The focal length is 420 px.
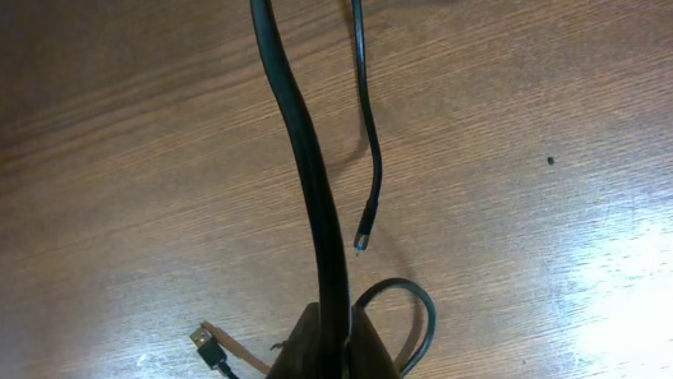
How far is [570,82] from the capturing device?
9.68 inches

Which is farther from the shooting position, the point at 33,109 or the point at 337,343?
the point at 33,109

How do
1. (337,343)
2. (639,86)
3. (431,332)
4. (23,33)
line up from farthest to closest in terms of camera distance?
1. (23,33)
2. (431,332)
3. (639,86)
4. (337,343)

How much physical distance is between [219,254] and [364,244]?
0.11 m

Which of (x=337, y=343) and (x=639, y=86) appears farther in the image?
(x=639, y=86)

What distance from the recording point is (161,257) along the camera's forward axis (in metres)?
0.33

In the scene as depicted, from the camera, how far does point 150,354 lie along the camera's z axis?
0.34 meters

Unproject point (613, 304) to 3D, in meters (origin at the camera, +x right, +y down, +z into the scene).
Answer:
(0.178, 0.074, 0.265)

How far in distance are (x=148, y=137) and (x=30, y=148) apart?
10.9 centimetres

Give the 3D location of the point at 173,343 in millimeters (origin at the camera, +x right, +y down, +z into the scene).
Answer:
(-131, 124, 338)

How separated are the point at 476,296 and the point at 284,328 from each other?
0.14 m

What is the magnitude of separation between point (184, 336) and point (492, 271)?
240 millimetres

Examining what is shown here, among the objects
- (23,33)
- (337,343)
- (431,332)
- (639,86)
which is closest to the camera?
(337,343)

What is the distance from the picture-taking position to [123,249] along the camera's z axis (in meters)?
0.33

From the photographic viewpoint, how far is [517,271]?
0.27 meters

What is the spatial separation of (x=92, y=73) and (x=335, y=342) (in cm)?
31.3

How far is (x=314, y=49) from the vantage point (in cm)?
27.2

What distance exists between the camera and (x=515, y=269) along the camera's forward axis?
273 mm

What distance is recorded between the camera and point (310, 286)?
0.30 meters

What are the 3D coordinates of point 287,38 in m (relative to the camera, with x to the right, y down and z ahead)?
(-0.032, -0.101, 0.275)

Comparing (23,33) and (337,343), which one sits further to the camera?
(23,33)

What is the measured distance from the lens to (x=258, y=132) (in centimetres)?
29.0

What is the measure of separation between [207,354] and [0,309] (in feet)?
0.65
